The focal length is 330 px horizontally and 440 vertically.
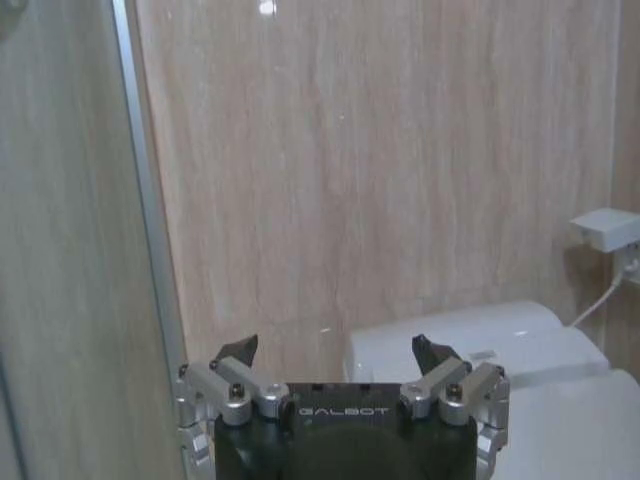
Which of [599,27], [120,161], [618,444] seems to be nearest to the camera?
[618,444]

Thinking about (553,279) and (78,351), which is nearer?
(78,351)

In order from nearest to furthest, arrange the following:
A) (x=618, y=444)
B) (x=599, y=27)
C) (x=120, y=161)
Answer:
(x=618, y=444) < (x=120, y=161) < (x=599, y=27)

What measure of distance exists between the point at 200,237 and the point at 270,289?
0.181m

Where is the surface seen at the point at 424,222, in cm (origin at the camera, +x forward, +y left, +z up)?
(77.0, -23.9, 4.0)

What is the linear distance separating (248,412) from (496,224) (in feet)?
2.604

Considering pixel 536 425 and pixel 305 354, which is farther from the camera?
pixel 305 354

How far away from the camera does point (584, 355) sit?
52.2 cm

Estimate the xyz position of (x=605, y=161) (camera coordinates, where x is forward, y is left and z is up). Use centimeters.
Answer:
(78.0, -68.3, 15.2)

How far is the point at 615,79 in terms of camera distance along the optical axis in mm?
759

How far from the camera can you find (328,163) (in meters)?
0.735

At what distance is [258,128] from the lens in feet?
2.345

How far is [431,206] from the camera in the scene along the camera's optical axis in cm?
76.7

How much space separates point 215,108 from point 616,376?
803 mm

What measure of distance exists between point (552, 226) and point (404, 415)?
0.849m

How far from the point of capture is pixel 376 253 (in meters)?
0.770

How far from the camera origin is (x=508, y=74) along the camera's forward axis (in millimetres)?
742

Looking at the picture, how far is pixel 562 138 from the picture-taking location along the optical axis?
0.769 m

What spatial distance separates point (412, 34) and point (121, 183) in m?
0.666

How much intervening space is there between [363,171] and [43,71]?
0.670 meters

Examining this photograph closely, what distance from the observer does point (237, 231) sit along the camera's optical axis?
0.740 meters

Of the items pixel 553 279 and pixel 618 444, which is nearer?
pixel 618 444

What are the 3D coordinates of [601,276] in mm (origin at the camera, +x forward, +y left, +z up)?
(811, -699, -59)
